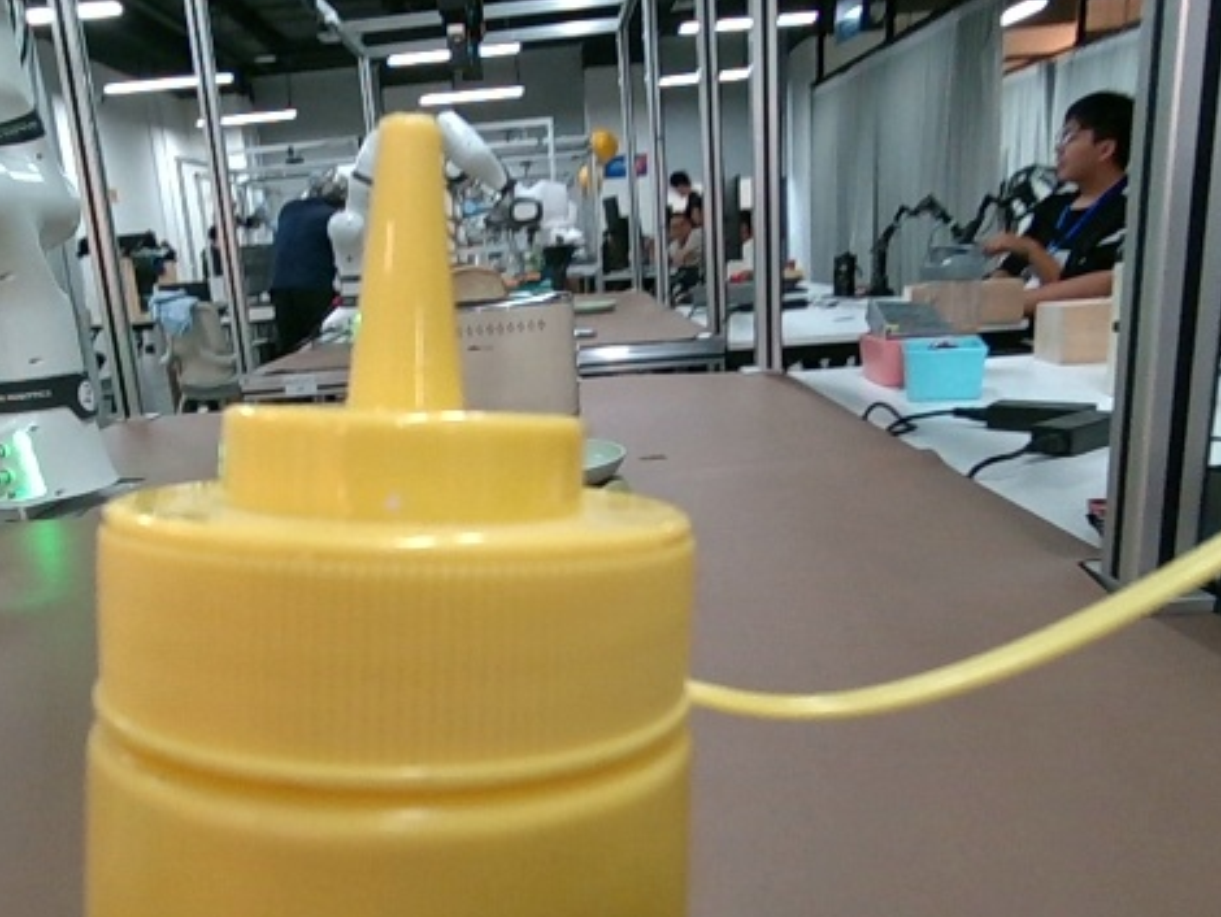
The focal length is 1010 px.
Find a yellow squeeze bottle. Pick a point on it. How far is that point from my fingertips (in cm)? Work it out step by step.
Where the fingertips would meet: pixel (423, 889), depth ≈ 16.4 cm
Yellow squeeze bottle: pixel (393, 746), depth ≈ 7.5 cm
Forward = object depth - fingertip depth = 7.5 - 16.4 = -8.9 cm
Right of the fingertips ≈ 0.4 cm
Down from the fingertips ≈ -4.3 cm
Total distance = √(forward² + right² + down²) = √((-8.9)² + 0.4² + (-4.3)²) = 9.9 cm
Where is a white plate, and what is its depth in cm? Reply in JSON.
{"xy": [614, 455], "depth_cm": 106.0}
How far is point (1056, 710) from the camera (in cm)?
49.9
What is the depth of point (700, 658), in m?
0.600
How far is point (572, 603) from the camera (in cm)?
7.8
